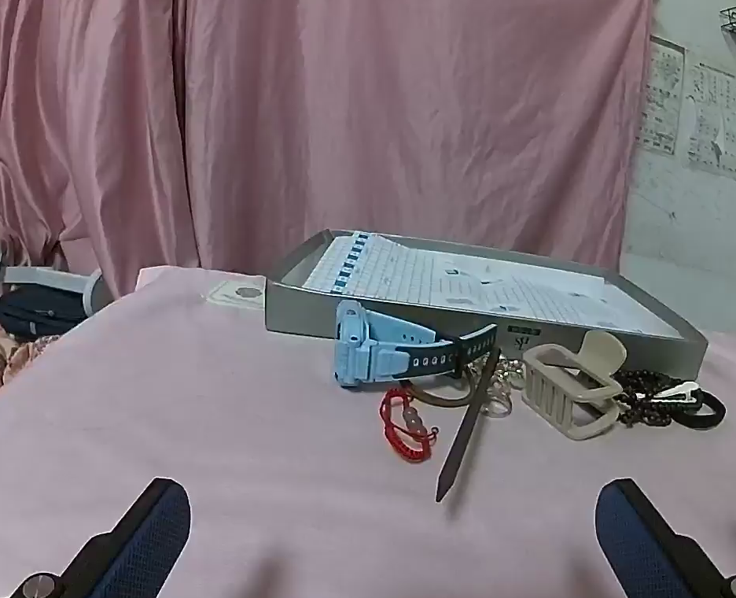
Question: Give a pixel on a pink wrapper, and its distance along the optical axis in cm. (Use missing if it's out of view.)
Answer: missing

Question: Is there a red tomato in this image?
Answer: No

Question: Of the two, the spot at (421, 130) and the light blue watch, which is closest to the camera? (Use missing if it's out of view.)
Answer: light blue watch

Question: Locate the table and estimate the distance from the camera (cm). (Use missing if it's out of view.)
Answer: (229, 524), 16.0 cm

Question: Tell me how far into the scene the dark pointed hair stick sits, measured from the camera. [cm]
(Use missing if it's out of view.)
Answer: 22.8

